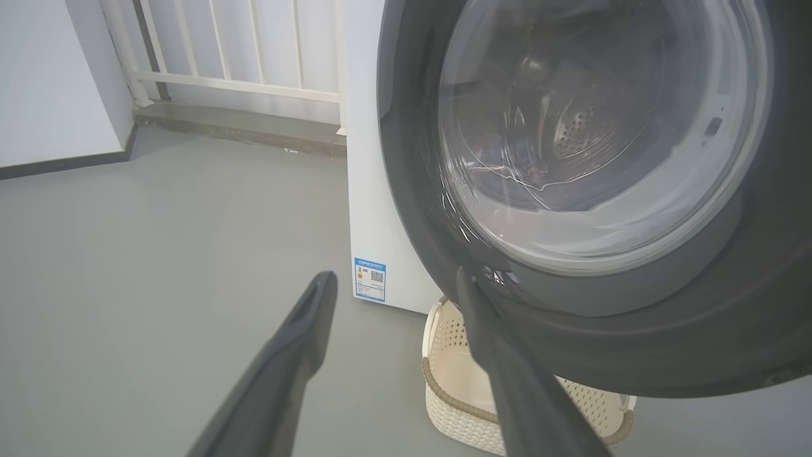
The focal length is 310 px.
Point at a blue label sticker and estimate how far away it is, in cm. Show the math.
Position in the image: (369, 279)
Edges: (354, 280), (386, 280)
Size in the image = 386 - 354 = 32 px
Actual size ≈ 7.1 cm
Distance from the camera = focal length · actual size / size in the image = 310 · 7.1 / 32 = 68.8 cm
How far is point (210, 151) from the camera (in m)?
1.416
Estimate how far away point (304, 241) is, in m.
0.906
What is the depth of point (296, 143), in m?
1.391
